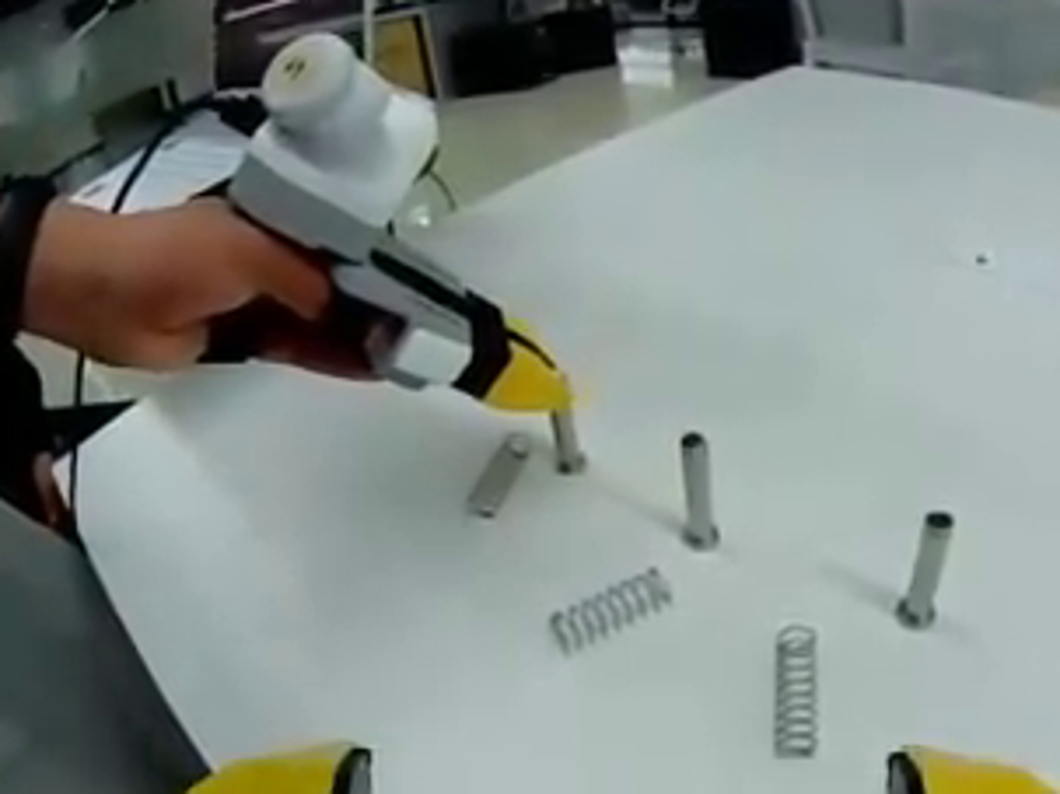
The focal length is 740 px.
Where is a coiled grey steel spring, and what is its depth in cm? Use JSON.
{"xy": [641, 596], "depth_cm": 31.8}
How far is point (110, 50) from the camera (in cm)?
430.3
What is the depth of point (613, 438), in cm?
40.6
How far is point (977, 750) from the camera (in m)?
0.235
